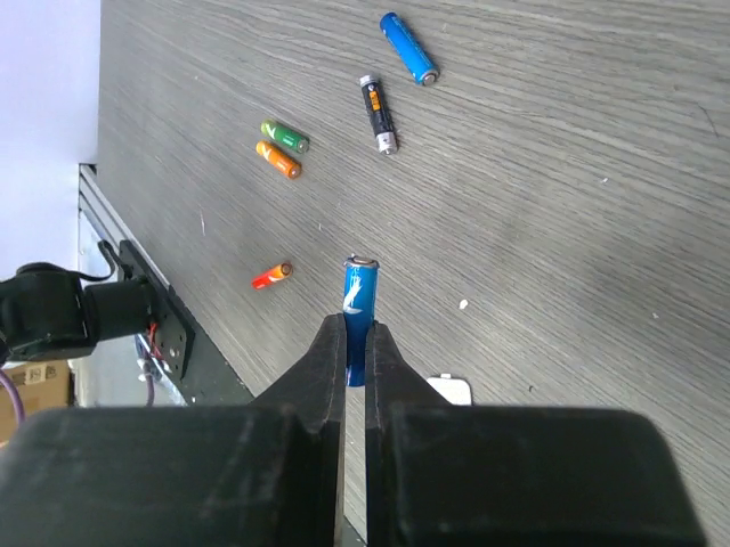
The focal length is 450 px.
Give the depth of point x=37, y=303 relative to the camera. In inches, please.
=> The depth is 15.8 in.
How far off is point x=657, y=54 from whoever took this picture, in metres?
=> Roughly 0.150 m from the viewpoint.
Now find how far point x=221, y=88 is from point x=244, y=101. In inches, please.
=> I get 1.5 in.
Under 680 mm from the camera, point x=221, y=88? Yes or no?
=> yes
